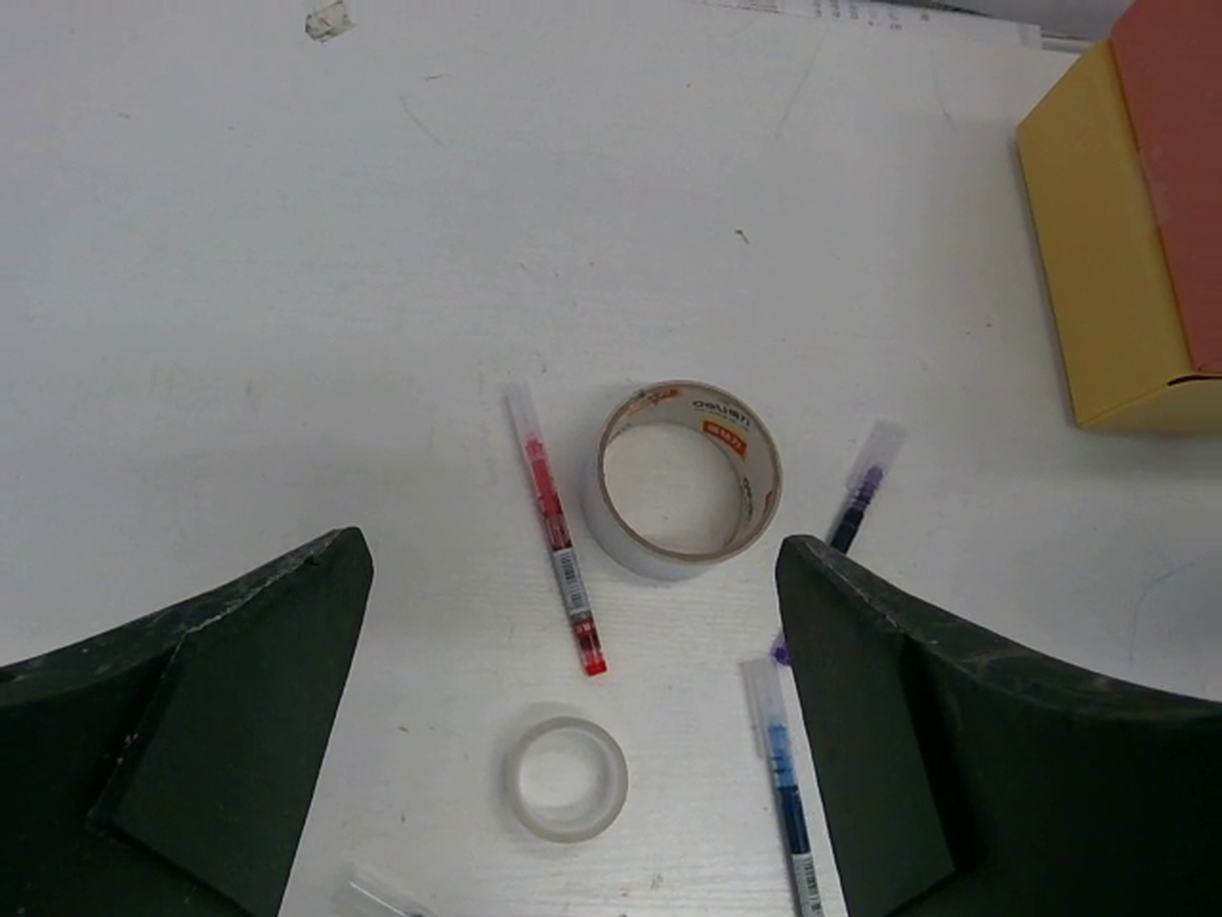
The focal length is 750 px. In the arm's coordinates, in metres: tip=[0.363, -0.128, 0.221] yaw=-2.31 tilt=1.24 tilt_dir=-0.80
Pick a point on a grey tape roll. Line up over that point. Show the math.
Grey tape roll: at (694, 405)
Where the gripper would land: (510, 656)
Gap right in the image ≈ 0.080 m
Gap up in the image ≈ 0.113 m
Image right, in the arm's axes = (cos(yaw), sin(yaw)) = (cos(-2.31), sin(-2.31)) = (-0.674, -0.739)
Image up, in the arm's axes = (-sin(yaw), cos(yaw)) = (0.739, -0.674)
Move = gap right · image right + gap up · image up = 0.080 · (-0.674, -0.739) + 0.113 · (0.739, -0.674) = (0.030, -0.135) m
New position = tip + move = (0.363, -0.128) + (0.030, -0.135) = (0.393, -0.263) m
Length of the move = √(0.030² + (-0.135)²) = 0.138 m
Lined up before moving (within 0.02 m)? 0.138 ≥ 0.02, so no
